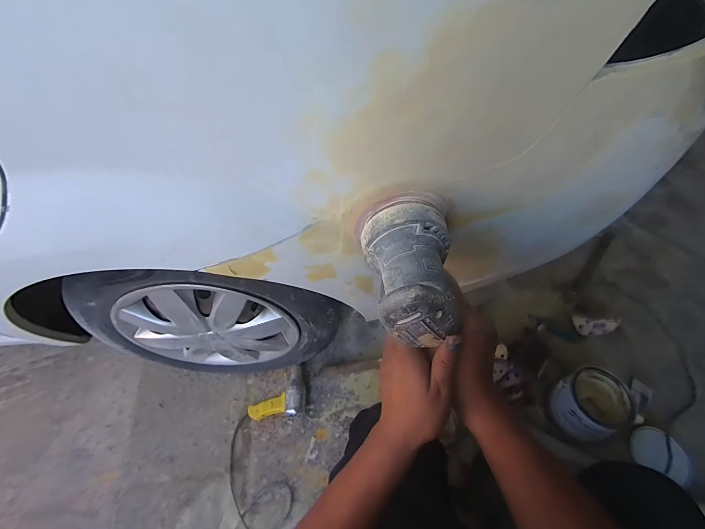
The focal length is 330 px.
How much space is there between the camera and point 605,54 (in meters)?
0.33

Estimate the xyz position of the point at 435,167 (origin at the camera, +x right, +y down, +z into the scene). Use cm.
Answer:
(9.7, -11.3, 38.7)

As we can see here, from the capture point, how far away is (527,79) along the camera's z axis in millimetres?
327

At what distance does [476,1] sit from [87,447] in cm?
124.4

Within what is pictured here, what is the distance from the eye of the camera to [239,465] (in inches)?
33.04

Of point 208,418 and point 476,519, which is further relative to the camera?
point 208,418

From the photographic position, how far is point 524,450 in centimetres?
35.6

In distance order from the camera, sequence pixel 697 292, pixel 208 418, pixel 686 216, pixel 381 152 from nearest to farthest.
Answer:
1. pixel 381 152
2. pixel 208 418
3. pixel 697 292
4. pixel 686 216

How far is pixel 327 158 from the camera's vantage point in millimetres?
375

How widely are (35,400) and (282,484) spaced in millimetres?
859

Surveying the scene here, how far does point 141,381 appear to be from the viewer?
3.197 feet

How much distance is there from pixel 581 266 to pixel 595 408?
0.50m

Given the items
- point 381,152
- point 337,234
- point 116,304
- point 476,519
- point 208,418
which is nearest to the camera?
point 381,152

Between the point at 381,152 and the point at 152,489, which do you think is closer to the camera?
the point at 381,152

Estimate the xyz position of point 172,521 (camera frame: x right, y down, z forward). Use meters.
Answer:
(-0.419, 0.598, 0.775)

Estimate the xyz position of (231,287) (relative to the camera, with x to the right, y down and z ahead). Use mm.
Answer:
(-219, 42, 604)

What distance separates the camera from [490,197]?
1.524 ft

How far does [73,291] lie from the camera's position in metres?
0.61

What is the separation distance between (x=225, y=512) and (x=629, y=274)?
56.79 inches

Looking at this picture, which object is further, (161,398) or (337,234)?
(161,398)

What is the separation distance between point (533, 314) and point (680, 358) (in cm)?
41.1

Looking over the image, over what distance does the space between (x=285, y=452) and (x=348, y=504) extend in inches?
23.14

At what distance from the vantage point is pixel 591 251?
3.920 ft
